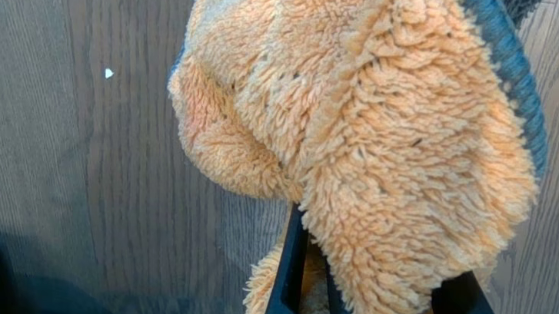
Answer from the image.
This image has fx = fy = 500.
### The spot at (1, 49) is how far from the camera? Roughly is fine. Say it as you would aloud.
Forty-two centimetres.

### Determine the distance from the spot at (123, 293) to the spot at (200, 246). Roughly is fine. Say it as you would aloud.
Ten centimetres.

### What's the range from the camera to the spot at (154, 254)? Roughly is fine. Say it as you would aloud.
Forty-eight centimetres.

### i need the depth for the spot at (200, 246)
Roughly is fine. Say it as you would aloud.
Forty-eight centimetres.

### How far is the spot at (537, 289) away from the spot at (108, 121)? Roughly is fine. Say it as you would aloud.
Forty-two centimetres.

